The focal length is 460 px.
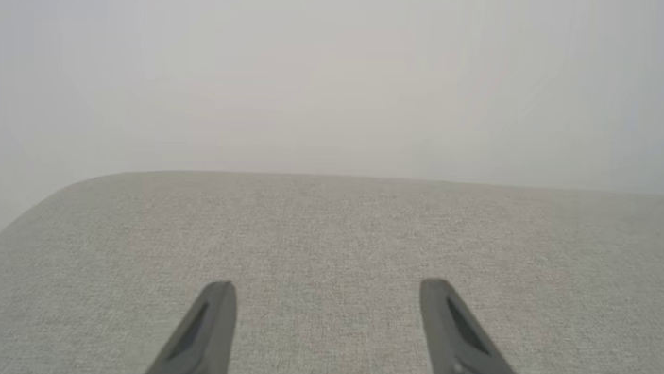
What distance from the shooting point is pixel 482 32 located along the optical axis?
635 millimetres

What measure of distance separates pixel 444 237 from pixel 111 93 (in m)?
0.540

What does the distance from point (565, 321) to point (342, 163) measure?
467 millimetres

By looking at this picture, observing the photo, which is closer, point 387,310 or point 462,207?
point 387,310

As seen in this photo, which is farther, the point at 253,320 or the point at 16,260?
the point at 16,260

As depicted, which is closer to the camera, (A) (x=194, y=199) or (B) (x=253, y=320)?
(B) (x=253, y=320)

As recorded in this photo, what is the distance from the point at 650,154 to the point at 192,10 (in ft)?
2.254

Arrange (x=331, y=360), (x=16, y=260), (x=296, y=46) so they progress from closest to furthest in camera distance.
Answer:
(x=331, y=360) → (x=16, y=260) → (x=296, y=46)

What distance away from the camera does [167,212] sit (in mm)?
412

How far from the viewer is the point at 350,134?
2.278 feet

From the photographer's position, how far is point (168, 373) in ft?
0.243

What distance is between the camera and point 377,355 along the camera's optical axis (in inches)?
9.99

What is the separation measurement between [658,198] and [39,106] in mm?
810

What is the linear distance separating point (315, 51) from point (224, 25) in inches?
4.90

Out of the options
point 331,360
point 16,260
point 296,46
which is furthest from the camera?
point 296,46

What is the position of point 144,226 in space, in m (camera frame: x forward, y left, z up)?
(0.389, 0.157, -0.033)

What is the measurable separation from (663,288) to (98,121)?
716 mm

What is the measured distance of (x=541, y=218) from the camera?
40.6cm

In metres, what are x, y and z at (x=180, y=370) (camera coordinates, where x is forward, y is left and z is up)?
(0.074, 0.025, -0.031)

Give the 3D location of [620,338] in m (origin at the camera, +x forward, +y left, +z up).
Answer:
(0.268, -0.177, -0.092)

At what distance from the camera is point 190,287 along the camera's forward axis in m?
0.308

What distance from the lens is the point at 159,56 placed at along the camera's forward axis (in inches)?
25.98

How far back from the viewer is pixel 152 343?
0.260 metres
